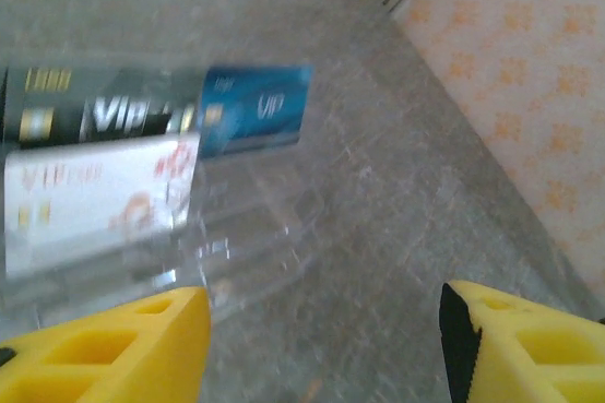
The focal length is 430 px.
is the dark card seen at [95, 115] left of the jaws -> yep
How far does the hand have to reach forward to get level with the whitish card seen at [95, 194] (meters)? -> 0.09 m from the fingertips.
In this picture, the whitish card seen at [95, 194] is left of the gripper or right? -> It's left for the whitish card seen at [95, 194].
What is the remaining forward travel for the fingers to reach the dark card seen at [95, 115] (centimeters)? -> It's 10 cm.
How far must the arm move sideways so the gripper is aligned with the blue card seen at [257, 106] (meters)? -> My estimate is 0.04 m left.
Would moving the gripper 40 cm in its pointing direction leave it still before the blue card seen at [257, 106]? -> nope
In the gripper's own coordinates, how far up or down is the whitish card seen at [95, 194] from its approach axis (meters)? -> Shift 0.03 m down.
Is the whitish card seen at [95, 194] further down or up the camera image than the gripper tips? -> In the camera image, the whitish card seen at [95, 194] appears further up.
